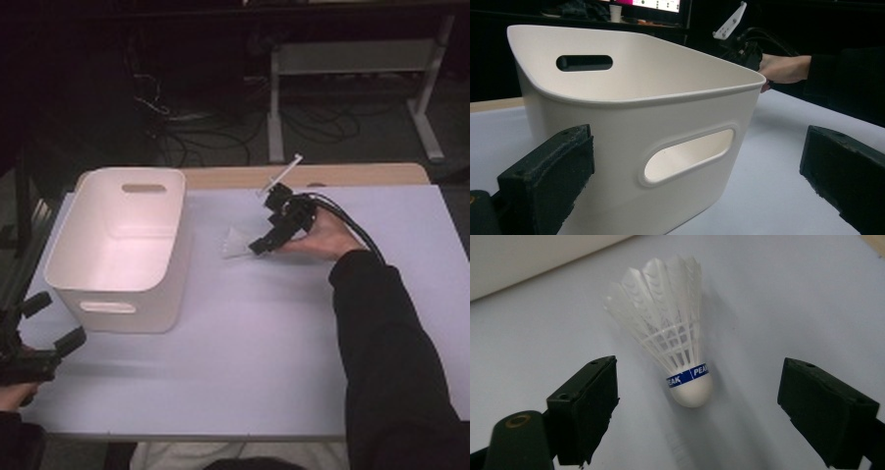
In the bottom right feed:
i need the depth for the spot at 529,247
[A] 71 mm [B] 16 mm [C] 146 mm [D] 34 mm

C

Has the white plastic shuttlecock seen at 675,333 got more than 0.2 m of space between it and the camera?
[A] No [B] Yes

A

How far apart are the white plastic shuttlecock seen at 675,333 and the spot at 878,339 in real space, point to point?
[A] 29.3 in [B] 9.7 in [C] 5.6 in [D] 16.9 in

C

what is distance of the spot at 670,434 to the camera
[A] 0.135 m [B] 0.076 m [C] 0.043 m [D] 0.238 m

A

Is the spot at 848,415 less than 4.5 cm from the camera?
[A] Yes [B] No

B

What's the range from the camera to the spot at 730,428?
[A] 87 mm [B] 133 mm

B

